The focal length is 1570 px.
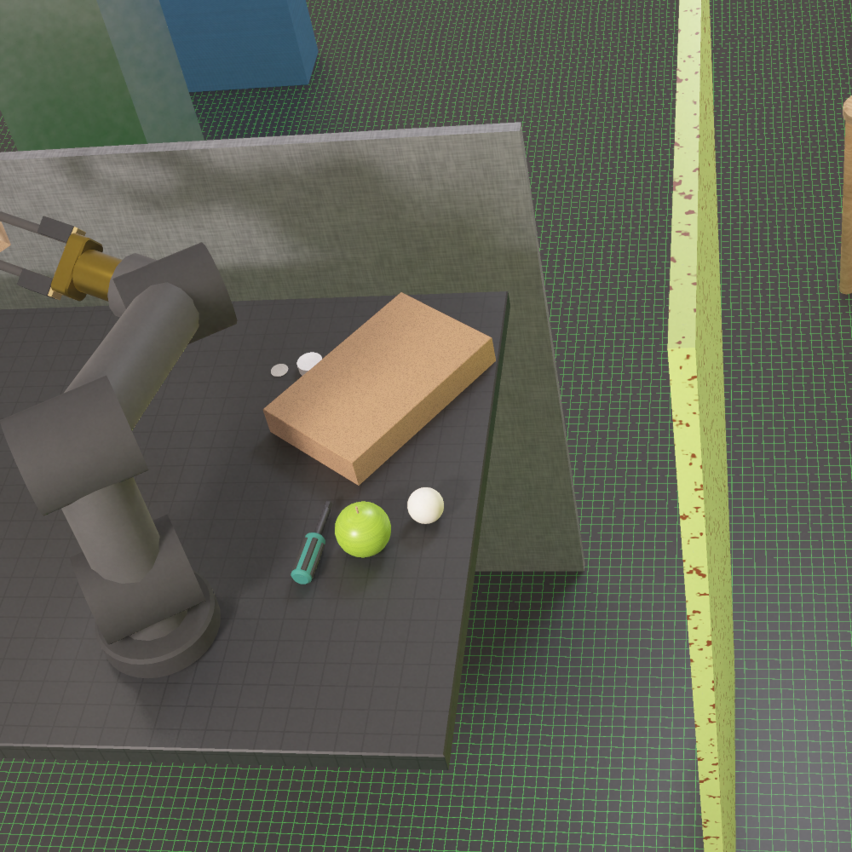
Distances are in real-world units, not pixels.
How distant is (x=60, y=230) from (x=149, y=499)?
0.354 m

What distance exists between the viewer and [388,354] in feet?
6.562

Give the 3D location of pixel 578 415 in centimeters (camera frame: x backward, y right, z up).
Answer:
(-315.5, 30.7, 2.1)

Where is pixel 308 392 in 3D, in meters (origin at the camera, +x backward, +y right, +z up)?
(-1.977, -0.147, 0.042)

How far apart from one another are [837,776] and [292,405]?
1.155 metres

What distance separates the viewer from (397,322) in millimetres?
2039

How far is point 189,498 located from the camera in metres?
1.943

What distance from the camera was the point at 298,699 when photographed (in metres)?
1.710

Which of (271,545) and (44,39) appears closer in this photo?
(271,545)

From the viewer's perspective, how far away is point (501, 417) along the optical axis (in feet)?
8.560

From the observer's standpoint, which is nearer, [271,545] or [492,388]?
[271,545]

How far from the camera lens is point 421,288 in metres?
2.417

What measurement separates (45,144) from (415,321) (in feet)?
5.979

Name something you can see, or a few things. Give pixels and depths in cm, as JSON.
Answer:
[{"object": "screwdriver", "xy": [311, 550], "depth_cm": 181.9}, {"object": "cap", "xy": [307, 362], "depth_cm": 205.8}]

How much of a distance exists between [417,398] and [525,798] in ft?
3.050

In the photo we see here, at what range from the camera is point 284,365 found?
81.84 inches

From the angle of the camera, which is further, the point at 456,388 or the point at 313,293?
the point at 313,293

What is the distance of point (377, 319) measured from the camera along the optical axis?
2050mm
